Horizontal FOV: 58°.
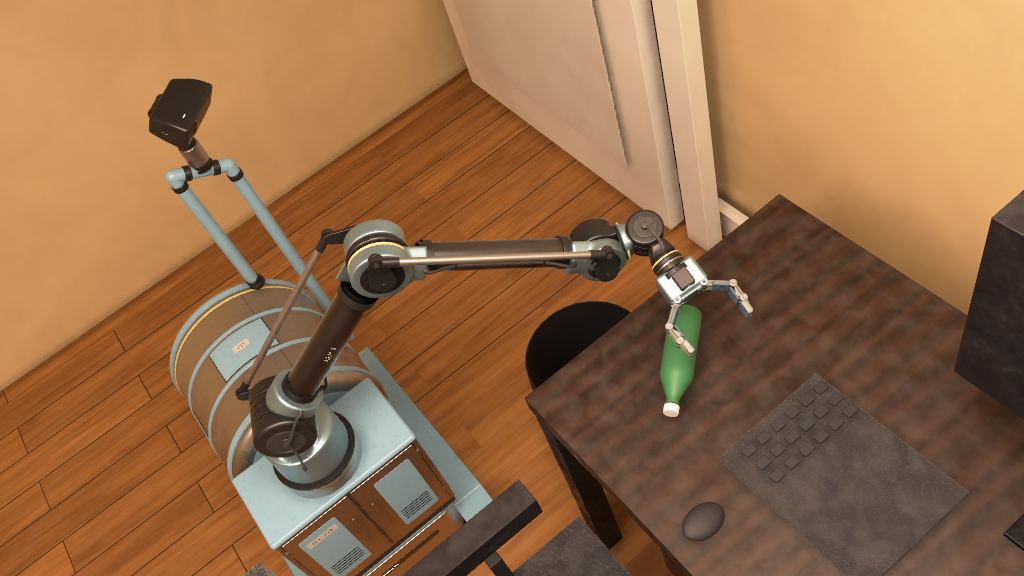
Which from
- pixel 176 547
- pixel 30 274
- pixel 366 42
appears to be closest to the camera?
pixel 176 547

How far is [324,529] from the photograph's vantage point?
6.874ft

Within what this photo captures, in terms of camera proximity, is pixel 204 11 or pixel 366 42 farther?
pixel 366 42

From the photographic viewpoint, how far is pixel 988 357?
143.1cm

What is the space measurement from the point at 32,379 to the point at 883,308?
2960 millimetres

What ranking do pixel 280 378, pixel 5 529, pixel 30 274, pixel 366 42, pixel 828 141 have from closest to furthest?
pixel 280 378 → pixel 828 141 → pixel 5 529 → pixel 30 274 → pixel 366 42

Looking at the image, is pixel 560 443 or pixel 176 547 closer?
pixel 560 443

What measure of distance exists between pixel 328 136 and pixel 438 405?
131.5 cm

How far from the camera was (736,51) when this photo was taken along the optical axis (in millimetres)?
2379

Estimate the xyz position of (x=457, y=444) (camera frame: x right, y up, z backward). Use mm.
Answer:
(-165, -472, -2763)

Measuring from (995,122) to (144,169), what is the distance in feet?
8.723

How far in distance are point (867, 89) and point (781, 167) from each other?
1.674 feet

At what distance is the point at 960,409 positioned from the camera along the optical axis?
1681 mm

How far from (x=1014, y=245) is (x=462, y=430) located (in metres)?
1.833

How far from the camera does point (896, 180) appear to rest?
2174 mm

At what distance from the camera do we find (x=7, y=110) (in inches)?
111.79

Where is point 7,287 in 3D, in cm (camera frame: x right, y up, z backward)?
(-174.6, 0.2, -316.7)

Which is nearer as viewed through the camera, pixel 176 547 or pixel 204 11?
pixel 176 547

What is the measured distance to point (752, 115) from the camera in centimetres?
250.7

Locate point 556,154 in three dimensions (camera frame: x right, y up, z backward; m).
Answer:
(0.165, 0.495, -3.393)

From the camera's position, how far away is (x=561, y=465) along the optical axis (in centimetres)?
210.6

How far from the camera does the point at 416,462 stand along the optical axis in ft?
7.105

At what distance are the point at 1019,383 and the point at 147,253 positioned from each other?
9.689 feet
